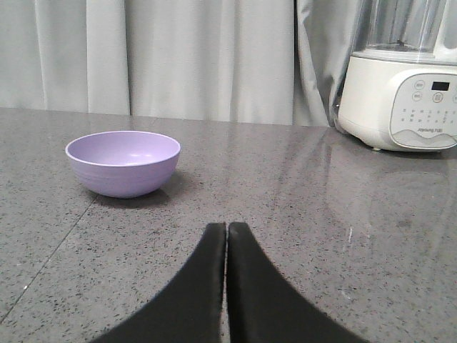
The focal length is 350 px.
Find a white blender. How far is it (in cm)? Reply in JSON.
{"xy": [398, 103], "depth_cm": 60.8}
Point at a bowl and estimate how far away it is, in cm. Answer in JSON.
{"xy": [111, 173], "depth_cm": 37.7}
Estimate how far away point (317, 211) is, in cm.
43.1
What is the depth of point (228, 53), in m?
0.793
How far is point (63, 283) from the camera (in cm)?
28.8
